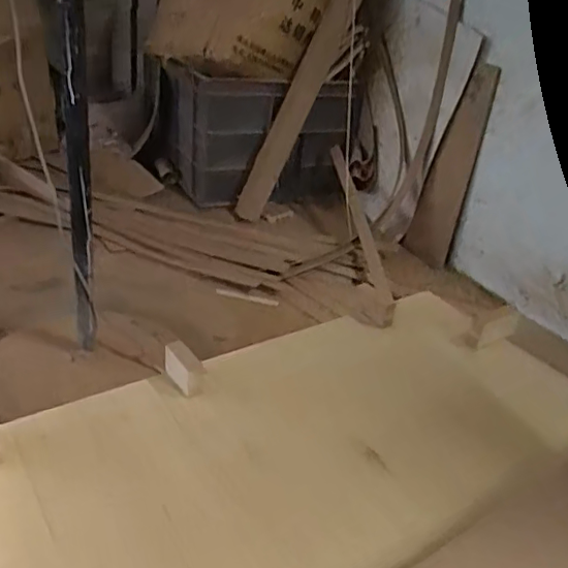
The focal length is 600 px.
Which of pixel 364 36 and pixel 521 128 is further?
pixel 364 36

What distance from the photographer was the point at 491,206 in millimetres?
1771

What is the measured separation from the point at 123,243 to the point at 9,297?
1.365 ft

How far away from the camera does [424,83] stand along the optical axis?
1.93 m

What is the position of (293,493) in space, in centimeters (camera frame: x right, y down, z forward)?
(0.7, 15.6, 44.9)

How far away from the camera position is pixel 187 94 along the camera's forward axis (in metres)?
2.39

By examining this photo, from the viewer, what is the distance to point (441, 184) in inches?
73.03

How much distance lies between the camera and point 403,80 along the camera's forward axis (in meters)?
1.97

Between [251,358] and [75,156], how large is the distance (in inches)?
25.86

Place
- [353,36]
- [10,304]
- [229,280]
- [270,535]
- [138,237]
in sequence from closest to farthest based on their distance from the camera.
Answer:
[270,535] < [10,304] < [229,280] < [138,237] < [353,36]

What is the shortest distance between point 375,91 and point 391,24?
224 millimetres

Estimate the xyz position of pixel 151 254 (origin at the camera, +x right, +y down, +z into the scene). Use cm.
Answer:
(-39.1, -8.7, 177.2)

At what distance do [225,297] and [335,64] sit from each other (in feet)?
3.39

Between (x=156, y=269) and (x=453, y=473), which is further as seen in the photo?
(x=156, y=269)

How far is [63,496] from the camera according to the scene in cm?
41.7

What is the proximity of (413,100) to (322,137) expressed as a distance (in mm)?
352

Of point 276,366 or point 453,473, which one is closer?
point 453,473

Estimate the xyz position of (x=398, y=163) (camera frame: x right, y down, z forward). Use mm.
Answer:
(365, -385, 1925)

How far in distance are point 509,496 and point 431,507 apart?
0.06m

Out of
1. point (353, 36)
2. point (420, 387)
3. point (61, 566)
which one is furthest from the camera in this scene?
point (353, 36)

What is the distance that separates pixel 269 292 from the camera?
1610mm

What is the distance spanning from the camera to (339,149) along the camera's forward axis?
2241 mm

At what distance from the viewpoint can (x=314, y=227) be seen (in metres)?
2.00
